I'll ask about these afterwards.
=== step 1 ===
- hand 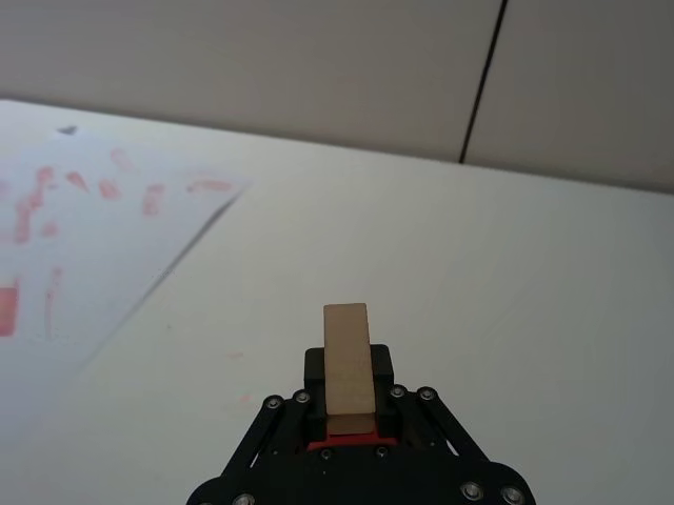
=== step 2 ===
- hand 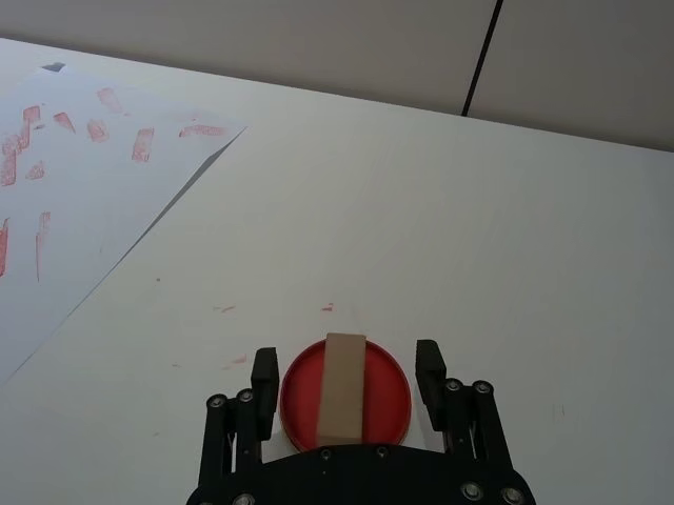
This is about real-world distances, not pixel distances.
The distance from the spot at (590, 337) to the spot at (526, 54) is 8.6 inches.
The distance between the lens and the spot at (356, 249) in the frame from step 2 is 10.8 inches.
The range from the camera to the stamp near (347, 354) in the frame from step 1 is 6.1 inches.
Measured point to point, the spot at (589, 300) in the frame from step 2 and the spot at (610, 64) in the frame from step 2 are 7.3 inches apart.
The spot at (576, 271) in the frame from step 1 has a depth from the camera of 11.7 inches.
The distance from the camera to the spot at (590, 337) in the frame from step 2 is 9.5 inches.
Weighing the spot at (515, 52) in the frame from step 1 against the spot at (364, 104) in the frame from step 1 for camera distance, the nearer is the spot at (515, 52) in the frame from step 1.
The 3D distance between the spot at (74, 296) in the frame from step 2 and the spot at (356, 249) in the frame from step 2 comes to 6.8 inches.
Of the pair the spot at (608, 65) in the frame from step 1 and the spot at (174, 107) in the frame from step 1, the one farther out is the spot at (174, 107) in the frame from step 1.
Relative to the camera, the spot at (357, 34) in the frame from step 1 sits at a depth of 12.8 inches.
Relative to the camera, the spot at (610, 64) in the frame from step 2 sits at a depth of 12.2 inches.
